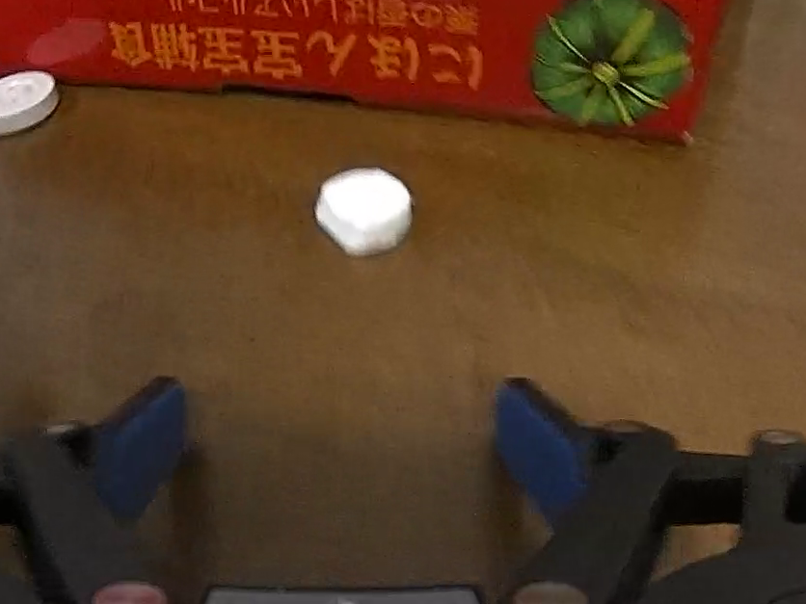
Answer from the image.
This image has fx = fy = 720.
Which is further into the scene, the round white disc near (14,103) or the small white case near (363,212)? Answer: The round white disc.
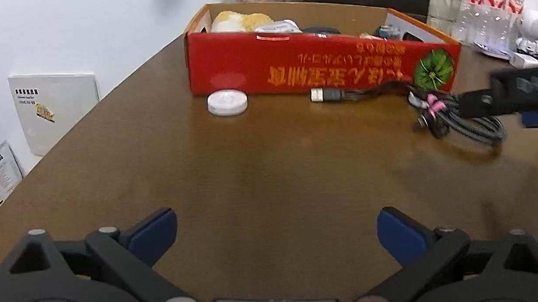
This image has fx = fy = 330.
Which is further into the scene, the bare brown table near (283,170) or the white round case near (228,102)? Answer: The white round case.
